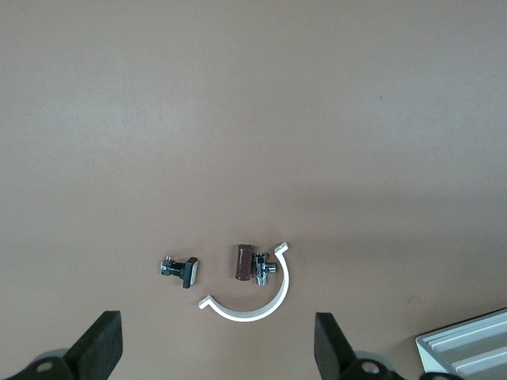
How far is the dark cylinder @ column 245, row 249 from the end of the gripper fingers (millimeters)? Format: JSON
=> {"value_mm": 419}
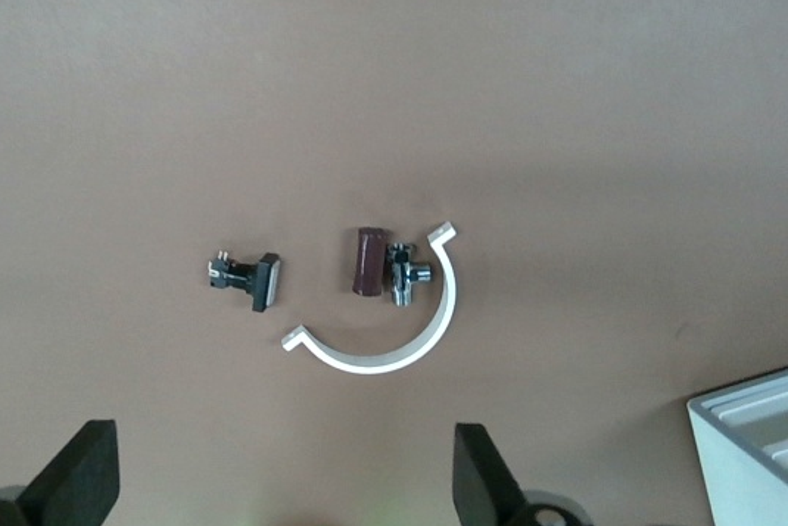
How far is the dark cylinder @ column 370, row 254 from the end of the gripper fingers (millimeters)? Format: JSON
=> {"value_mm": 368}
